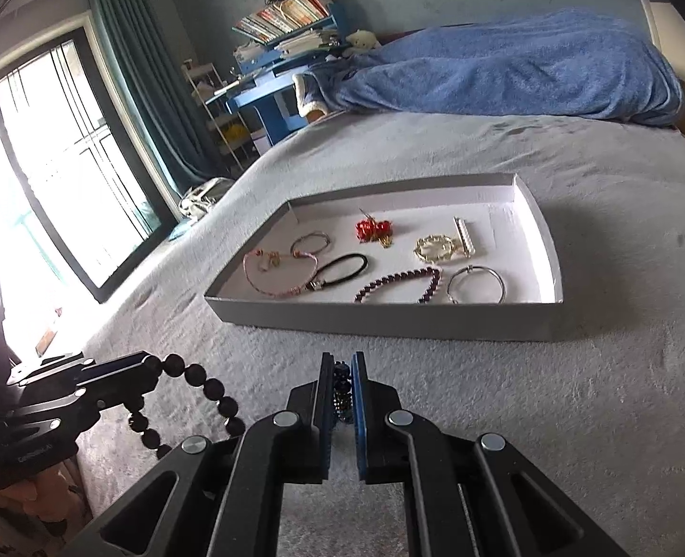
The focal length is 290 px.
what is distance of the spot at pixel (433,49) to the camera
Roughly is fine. 83 centimeters
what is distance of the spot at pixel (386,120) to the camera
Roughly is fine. 79 centimeters
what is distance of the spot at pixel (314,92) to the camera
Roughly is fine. 91 centimeters
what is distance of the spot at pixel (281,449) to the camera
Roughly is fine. 7 centimeters
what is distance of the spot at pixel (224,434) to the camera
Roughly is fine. 18 centimeters
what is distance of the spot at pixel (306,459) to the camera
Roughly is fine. 7 centimeters
